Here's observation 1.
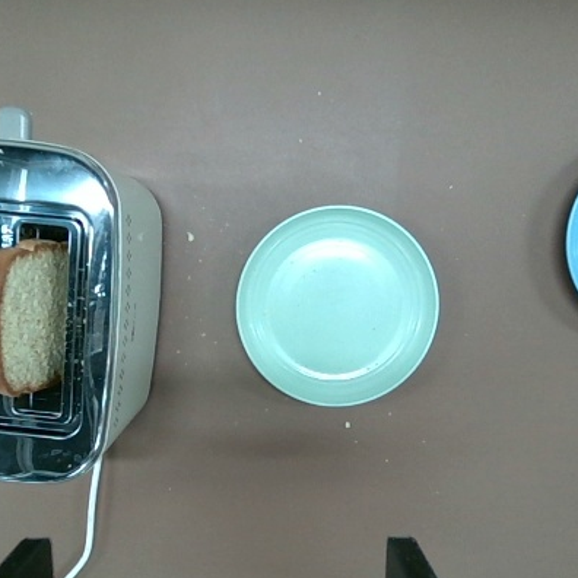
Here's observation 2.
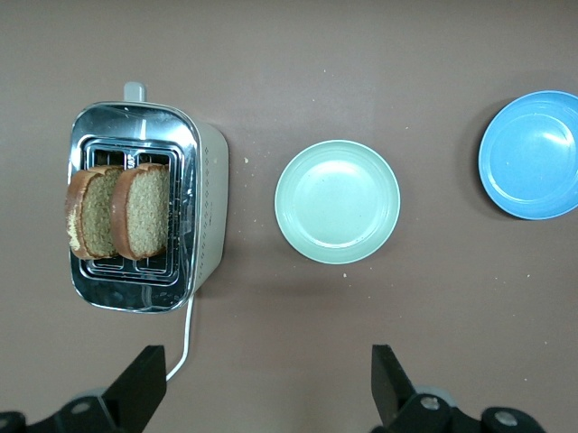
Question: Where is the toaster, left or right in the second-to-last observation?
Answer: left

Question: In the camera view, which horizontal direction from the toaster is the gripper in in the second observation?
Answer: right

